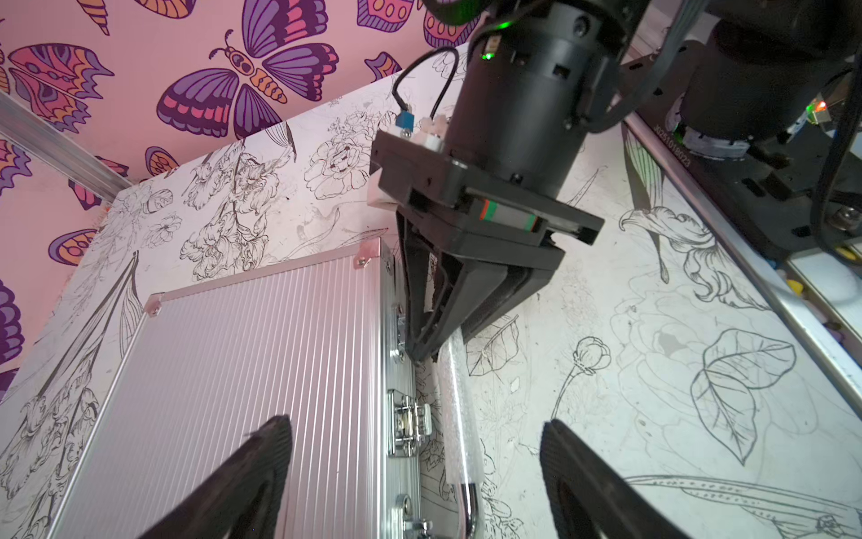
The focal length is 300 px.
- tool tip to the silvery ribbed case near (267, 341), distance please
Answer in cm.
- 13.0 centimeters
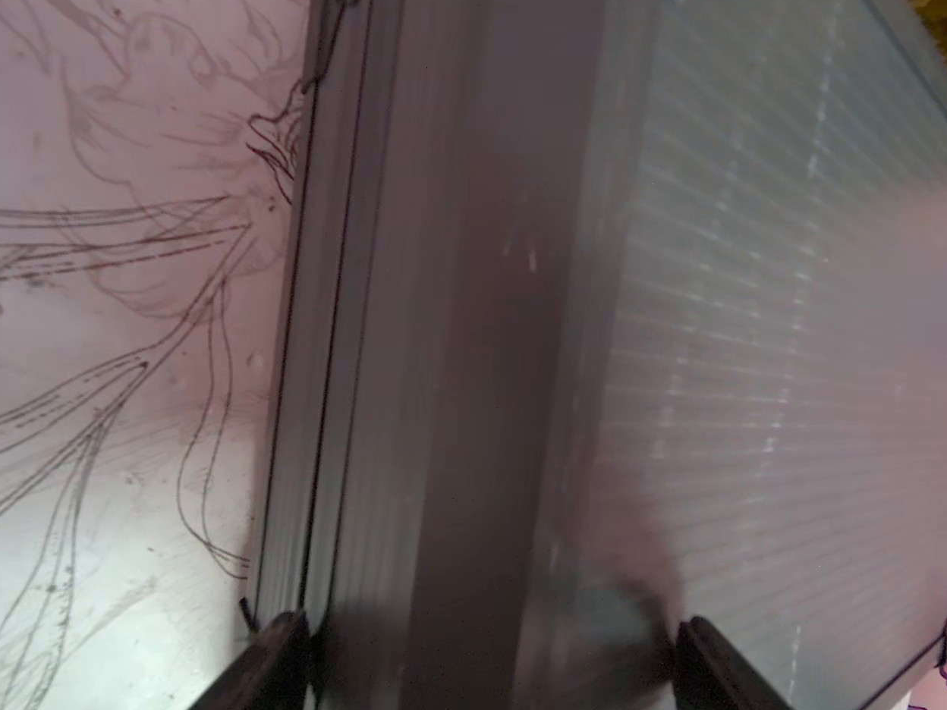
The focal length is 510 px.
- tool tip to the large grey case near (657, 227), distance please
Answer in cm.
- 7.5 centimeters
